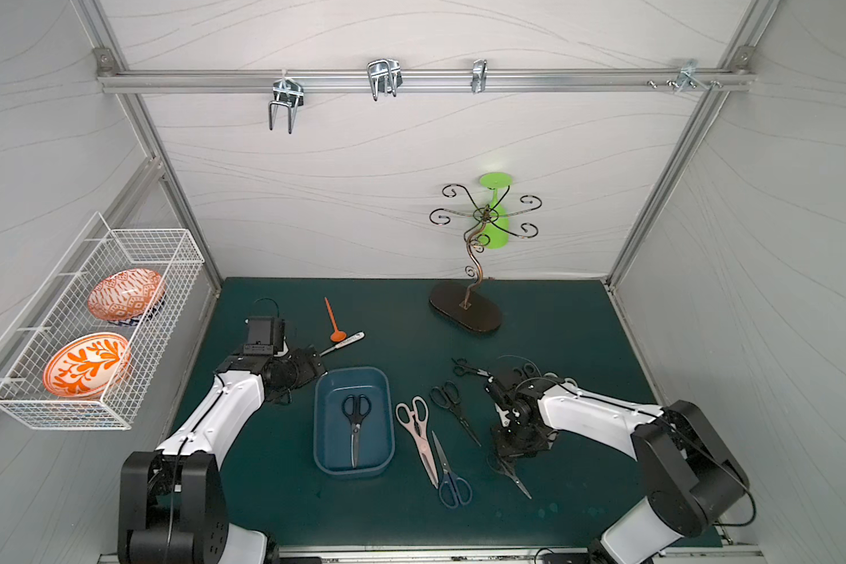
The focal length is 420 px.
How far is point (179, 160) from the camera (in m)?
0.97
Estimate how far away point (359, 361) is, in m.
1.08
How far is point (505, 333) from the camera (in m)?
1.15
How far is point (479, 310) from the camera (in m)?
1.16
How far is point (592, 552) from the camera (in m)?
0.69
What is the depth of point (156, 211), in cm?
97.7
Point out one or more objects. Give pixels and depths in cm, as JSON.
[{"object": "black scissors", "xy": [355, 409], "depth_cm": 95.9}, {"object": "pink handled scissors", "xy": [414, 415], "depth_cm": 95.7}, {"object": "black scissors", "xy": [446, 397], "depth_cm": 98.6}, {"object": "metal spoon white handle", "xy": [355, 338], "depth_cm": 109.6}, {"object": "orange plastic spoon", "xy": [339, 335], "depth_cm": 111.1}, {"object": "blue plastic storage box", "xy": [353, 423], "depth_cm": 94.3}]
